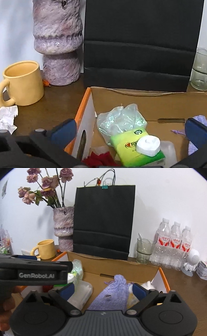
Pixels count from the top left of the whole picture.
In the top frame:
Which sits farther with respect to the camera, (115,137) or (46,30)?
(46,30)

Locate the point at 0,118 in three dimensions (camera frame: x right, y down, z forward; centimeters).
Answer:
(-22.1, 7.2, 31.0)

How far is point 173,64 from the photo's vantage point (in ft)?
1.196

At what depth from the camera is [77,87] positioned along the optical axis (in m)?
0.448

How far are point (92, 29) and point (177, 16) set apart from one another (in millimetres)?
187

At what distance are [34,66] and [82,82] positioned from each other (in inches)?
5.51

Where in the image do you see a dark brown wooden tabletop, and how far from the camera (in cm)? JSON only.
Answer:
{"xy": [52, 107], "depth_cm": 37.6}

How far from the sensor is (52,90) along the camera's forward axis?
0.435 meters

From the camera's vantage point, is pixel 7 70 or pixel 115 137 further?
pixel 7 70

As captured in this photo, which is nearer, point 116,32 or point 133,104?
point 133,104

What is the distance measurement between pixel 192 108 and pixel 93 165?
22.7 centimetres

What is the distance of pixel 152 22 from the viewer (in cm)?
33.5

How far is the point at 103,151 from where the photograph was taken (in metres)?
0.267

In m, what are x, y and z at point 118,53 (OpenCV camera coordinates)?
(0.033, -0.068, 0.380)

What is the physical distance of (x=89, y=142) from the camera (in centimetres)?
27.5

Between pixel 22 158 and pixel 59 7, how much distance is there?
1.166ft

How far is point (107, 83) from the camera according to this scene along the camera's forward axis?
41.6 centimetres

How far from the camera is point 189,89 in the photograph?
0.444m
